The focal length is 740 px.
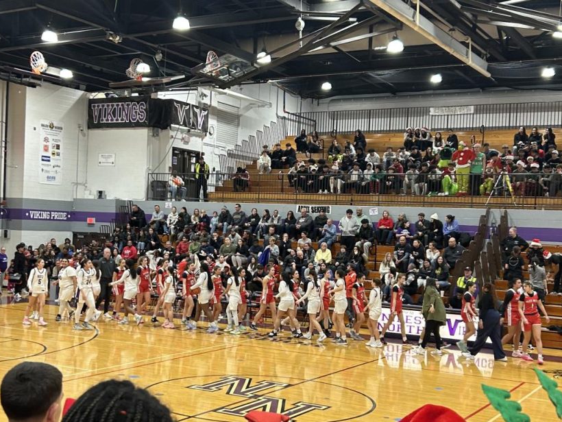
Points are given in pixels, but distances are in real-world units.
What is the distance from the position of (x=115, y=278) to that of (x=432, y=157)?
12009 mm

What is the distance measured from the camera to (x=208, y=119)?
1202 inches

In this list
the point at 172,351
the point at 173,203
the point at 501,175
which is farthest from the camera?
the point at 173,203

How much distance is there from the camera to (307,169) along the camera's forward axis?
27.5 metres

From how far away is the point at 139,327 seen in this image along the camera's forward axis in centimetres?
1837

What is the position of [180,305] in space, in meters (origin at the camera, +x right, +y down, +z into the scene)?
(-3.02, 2.85, 22.15)

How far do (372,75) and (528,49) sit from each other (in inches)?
358

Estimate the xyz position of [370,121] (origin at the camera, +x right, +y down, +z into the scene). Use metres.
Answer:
(4.08, -4.06, 33.76)

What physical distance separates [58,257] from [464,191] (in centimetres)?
1371

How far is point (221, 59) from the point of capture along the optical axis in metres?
22.2

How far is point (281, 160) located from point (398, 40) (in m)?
11.8

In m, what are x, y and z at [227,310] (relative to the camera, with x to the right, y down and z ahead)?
(-1.31, 2.44, 18.11)

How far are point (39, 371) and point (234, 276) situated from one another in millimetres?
15760

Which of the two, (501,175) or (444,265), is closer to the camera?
(444,265)

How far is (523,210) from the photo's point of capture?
21851 millimetres

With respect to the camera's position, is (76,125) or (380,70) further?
(76,125)

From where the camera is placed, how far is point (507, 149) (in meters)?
25.1

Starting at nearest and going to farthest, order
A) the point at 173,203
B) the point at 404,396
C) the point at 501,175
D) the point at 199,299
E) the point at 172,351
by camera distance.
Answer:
the point at 404,396, the point at 172,351, the point at 199,299, the point at 501,175, the point at 173,203

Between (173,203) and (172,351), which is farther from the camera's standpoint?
(173,203)

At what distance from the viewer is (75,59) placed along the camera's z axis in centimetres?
2538

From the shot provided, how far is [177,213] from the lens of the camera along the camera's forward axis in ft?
87.4

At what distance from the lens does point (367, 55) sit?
79.7 ft

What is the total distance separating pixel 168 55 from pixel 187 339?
12297 mm
